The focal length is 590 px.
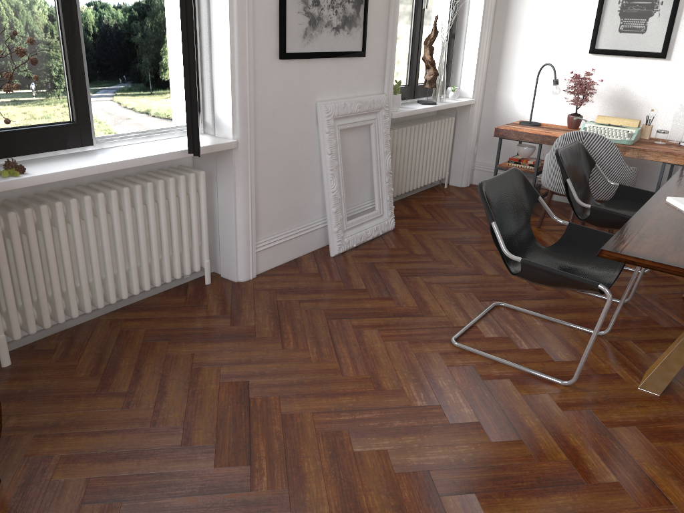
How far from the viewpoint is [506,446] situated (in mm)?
2409

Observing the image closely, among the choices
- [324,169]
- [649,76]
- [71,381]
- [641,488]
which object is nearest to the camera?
[641,488]

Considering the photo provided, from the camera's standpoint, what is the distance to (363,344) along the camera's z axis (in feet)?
10.2

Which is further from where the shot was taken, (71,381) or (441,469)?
(71,381)

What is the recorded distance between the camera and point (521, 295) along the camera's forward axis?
3776mm

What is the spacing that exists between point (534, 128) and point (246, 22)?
10.1 ft

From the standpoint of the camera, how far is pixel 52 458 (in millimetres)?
2230

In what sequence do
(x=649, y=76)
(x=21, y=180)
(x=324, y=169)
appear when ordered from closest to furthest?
1. (x=21, y=180)
2. (x=324, y=169)
3. (x=649, y=76)

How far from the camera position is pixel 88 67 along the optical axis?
6071mm

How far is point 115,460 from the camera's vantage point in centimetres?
224

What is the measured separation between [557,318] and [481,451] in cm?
139

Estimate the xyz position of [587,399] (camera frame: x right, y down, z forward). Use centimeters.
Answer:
(114, 60, 274)

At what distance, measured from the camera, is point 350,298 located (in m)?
3.62

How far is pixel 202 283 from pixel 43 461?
1.66 meters

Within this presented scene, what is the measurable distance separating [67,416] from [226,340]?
86 centimetres

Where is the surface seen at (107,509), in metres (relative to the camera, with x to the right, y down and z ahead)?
(-0.80, 0.82, 2.01)

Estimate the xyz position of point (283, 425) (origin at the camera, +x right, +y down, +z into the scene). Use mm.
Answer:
(-244, 652, 2468)

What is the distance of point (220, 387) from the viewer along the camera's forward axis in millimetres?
2705

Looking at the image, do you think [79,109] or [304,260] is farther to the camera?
[304,260]

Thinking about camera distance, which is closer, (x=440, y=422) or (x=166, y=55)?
(x=440, y=422)

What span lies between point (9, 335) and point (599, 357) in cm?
295

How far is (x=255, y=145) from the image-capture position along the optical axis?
3576mm

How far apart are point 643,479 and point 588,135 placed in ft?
9.21
